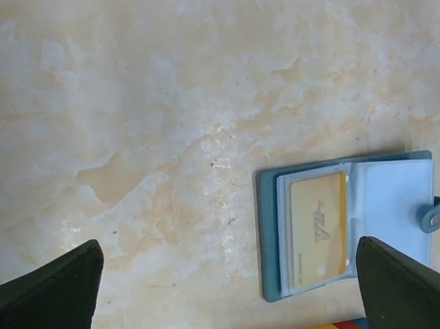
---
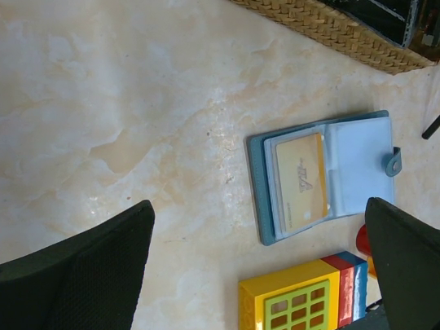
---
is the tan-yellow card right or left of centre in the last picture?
right
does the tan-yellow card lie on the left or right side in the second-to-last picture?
right
